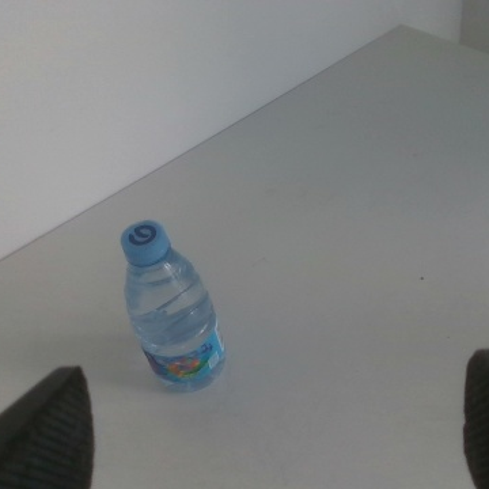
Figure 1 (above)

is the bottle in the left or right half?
Left
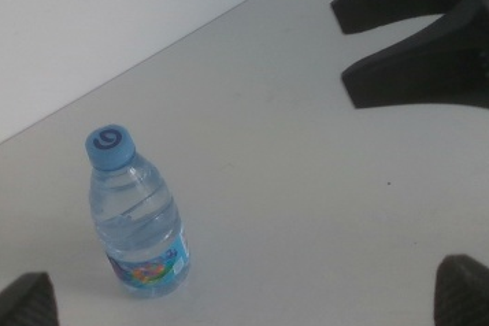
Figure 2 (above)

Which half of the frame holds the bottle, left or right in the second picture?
Left
